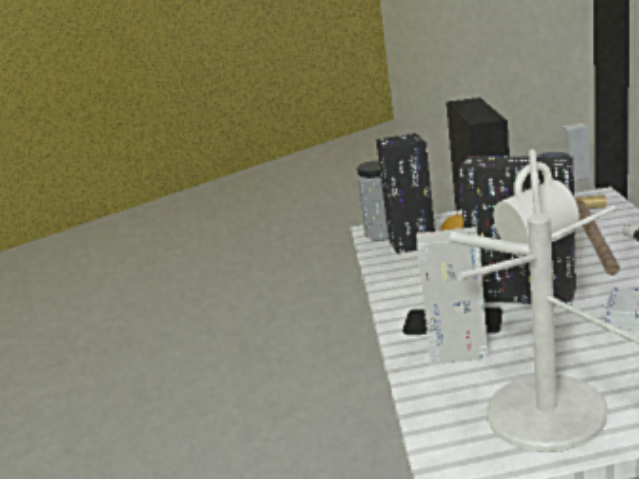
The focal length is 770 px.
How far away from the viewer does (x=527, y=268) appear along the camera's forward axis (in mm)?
1146

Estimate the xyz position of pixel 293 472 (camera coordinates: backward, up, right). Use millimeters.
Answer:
(-2199, -657, -68)

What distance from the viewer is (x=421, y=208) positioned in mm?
1400

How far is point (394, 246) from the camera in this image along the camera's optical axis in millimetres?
1436

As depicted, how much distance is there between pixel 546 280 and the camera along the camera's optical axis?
824 millimetres

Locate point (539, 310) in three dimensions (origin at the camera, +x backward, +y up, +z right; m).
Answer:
(-0.840, -0.082, 0.246)

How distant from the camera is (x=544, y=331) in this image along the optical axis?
0.848 metres

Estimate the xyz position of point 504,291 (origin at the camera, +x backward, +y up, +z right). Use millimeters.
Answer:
(-1178, -84, 289)

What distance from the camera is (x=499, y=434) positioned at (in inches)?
34.55

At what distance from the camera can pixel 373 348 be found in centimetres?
274.8

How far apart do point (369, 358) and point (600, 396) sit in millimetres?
1817

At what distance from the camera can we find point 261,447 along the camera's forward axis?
2.334 meters

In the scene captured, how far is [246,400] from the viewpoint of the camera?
2.587m
